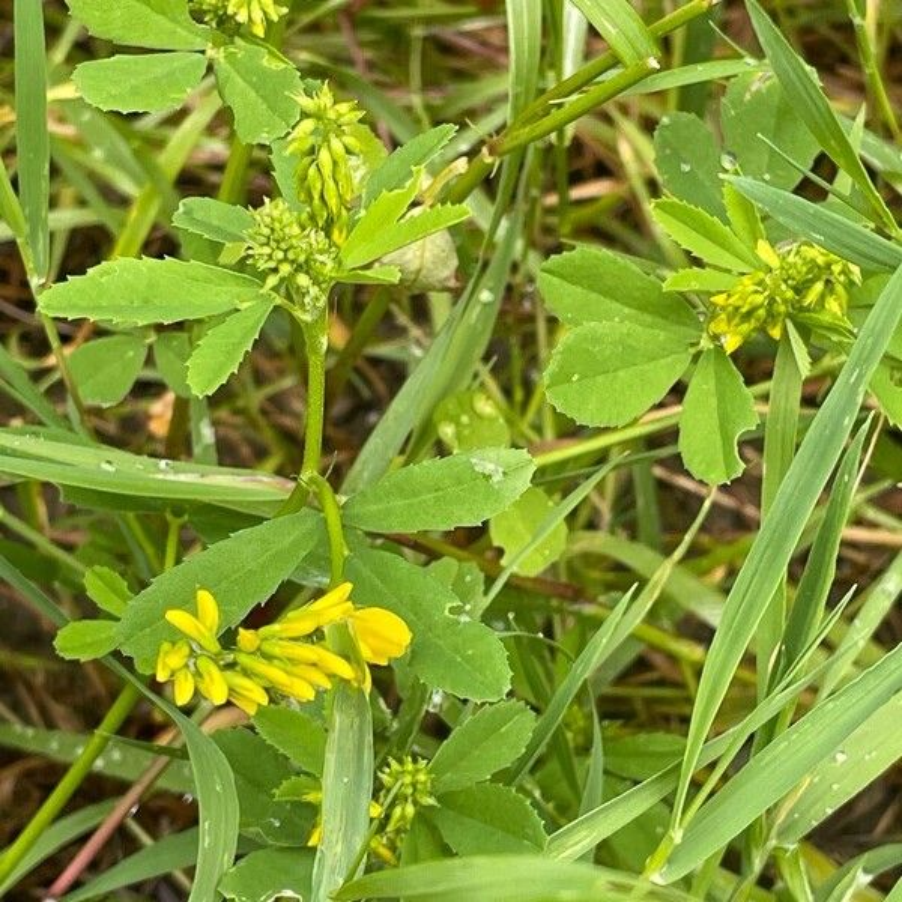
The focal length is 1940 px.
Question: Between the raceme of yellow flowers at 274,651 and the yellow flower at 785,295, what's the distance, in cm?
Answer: 7.7 centimeters.

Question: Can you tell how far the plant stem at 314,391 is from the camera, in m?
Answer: 0.221 meters.

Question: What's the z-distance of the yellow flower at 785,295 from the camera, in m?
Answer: 0.236 meters.

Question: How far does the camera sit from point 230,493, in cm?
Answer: 24.9 centimeters.

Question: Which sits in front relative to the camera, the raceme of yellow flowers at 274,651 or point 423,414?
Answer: The raceme of yellow flowers at 274,651.

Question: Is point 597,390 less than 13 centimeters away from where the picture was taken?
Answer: No.

